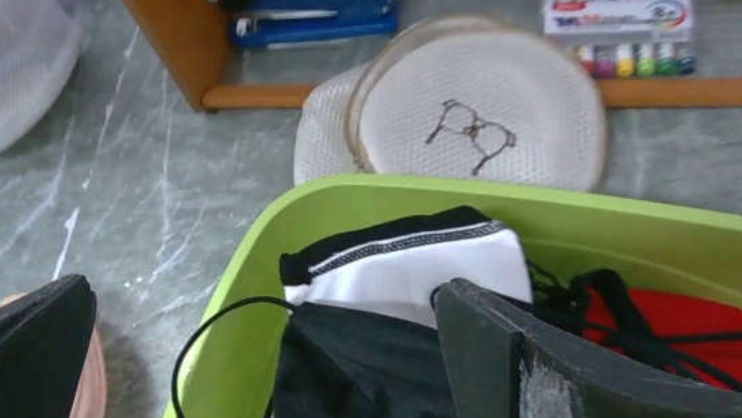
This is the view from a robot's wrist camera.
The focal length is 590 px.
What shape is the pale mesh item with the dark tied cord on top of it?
Roughly round

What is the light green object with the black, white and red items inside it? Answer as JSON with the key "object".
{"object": "tub"}

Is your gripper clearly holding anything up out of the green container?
No, nothing is clearly being held up out of the container.

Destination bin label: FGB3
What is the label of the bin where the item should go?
The item should go in the bin labelled FGB3.

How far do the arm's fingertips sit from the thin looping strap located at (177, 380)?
191 millimetres

